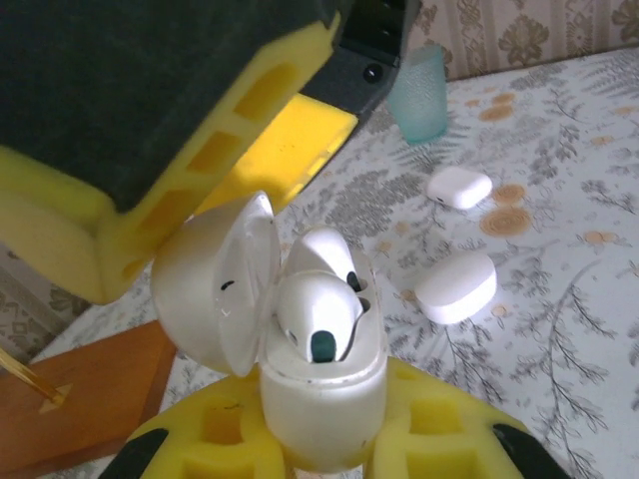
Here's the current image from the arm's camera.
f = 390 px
Is more or less of the lid found on the photo's left half than on its right half? Answer: more
Which direction, left or right, would you tug the lid to get it farther from the middle of the image? Answer: left
